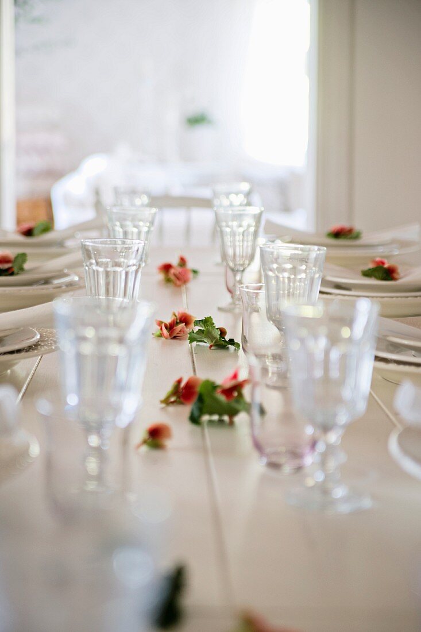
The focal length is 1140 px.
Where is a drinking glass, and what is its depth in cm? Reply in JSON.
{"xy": [331, 389], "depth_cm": 83.4}
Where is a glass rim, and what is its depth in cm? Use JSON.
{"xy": [99, 301], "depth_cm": 92.0}
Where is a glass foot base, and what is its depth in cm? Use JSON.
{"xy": [328, 500], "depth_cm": 83.1}
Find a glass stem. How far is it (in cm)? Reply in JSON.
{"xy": [95, 462], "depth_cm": 85.9}
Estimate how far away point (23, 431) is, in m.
0.963
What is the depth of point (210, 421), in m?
0.995
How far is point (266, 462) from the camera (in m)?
0.890
